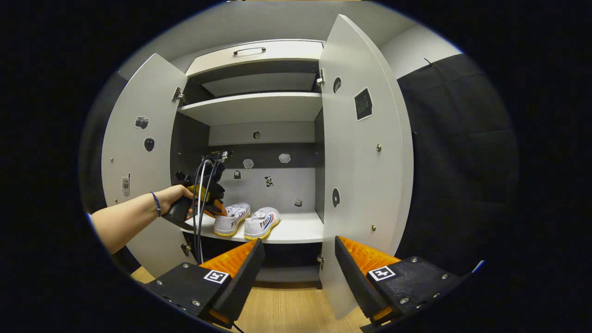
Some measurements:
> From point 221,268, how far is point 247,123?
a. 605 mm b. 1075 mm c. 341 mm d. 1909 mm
a. 605 mm
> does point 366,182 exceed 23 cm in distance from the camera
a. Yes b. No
b. No
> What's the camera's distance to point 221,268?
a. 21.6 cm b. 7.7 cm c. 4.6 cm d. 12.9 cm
b. 7.7 cm
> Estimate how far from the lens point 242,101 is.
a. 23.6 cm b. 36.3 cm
b. 36.3 cm
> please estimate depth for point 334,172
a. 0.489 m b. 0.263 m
b. 0.263 m
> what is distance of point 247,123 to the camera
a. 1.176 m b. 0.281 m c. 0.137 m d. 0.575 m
d. 0.575 m
